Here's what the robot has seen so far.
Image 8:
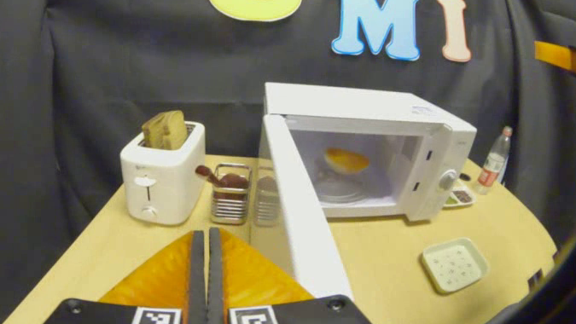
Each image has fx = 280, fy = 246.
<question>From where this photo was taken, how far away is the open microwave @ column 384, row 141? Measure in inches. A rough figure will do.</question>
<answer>27 inches</answer>
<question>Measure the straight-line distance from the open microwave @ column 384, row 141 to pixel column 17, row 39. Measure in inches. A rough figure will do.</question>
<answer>40 inches</answer>
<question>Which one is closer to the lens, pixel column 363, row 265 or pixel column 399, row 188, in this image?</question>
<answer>pixel column 363, row 265</answer>
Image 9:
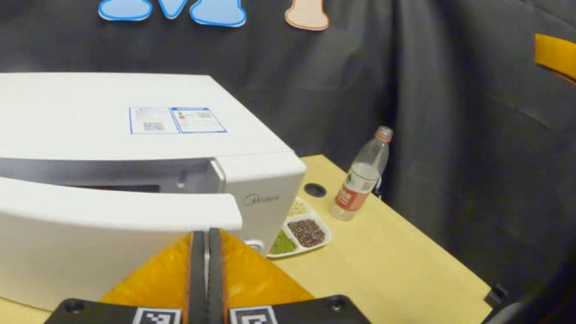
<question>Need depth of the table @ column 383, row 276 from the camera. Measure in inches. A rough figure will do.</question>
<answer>18 inches</answer>
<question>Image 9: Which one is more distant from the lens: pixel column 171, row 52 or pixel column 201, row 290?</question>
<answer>pixel column 171, row 52</answer>
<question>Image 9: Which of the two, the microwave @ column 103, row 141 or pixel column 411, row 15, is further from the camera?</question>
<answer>pixel column 411, row 15</answer>
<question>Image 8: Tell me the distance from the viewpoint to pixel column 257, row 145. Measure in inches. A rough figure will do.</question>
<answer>34 inches</answer>
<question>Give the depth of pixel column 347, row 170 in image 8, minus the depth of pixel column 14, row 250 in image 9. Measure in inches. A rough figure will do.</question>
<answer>23 inches</answer>
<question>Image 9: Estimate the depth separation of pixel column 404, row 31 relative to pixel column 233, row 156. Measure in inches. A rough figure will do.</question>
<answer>23 inches</answer>
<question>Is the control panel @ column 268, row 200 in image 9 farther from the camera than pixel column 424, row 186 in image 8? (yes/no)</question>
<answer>no</answer>
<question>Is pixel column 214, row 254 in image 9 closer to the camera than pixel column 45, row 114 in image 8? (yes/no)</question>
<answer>yes</answer>
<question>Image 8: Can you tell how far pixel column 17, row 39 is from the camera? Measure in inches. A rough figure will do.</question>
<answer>14 inches</answer>
